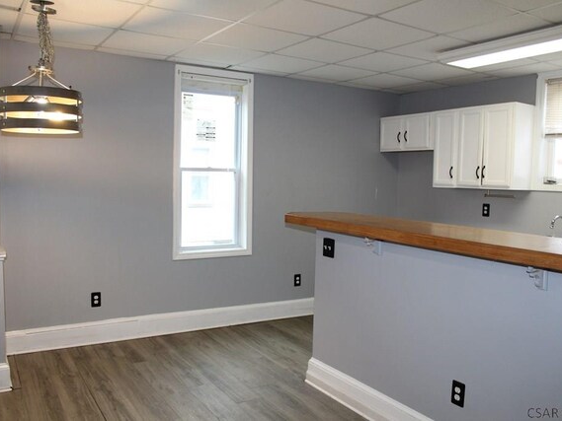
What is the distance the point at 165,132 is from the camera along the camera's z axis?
4422mm

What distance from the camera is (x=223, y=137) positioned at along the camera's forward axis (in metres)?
4.87

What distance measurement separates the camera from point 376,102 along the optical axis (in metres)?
5.72

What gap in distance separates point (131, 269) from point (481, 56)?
3340mm

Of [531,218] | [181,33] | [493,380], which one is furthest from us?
[531,218]

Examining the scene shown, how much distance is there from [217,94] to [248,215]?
122 cm

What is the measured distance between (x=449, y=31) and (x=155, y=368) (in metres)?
3.19

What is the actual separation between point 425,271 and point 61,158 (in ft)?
9.76

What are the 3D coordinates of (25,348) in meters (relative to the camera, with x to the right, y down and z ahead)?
(-2.04, 1.10, 3.92)

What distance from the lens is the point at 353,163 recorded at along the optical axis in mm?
5587

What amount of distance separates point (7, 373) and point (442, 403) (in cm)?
276

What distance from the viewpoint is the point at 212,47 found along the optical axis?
3.90 meters

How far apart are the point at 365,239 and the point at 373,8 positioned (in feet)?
4.49

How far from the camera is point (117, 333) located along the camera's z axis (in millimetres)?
4277

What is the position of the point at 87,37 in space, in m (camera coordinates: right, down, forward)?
(-1.43, -1.28, 3.64)

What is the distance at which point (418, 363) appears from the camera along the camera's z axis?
2696 millimetres

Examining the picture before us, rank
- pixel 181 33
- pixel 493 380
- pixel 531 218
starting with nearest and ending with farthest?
1. pixel 493 380
2. pixel 181 33
3. pixel 531 218

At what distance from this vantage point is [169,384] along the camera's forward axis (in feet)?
11.3

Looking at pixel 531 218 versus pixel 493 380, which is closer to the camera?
pixel 493 380

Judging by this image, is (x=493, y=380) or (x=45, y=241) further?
(x=45, y=241)

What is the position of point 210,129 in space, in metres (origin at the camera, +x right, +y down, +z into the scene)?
(-0.68, -0.79, 4.78)

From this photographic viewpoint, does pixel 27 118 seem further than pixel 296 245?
No

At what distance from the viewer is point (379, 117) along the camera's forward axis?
5759 millimetres
